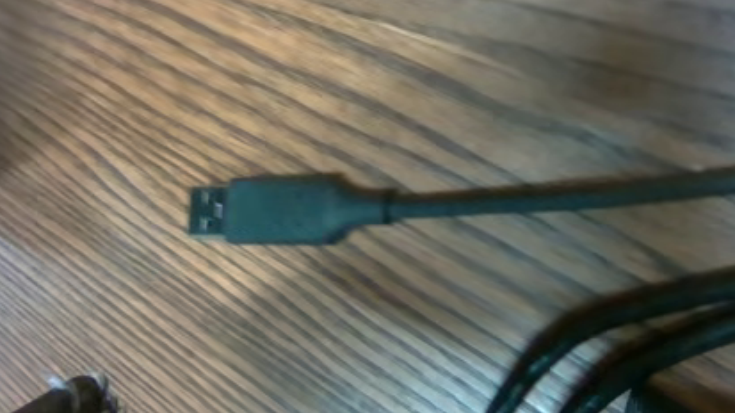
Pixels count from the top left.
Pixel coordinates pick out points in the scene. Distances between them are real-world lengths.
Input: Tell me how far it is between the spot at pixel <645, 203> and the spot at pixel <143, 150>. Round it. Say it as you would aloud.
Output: Eleven centimetres
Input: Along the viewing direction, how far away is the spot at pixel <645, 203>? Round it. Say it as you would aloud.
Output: Nine centimetres
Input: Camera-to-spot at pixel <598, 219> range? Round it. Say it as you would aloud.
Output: Ten centimetres
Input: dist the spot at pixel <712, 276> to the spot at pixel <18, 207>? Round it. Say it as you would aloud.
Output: Eighteen centimetres
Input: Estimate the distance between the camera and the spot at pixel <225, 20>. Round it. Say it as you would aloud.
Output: Thirteen centimetres
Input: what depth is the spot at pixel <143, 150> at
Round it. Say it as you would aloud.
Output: Fourteen centimetres
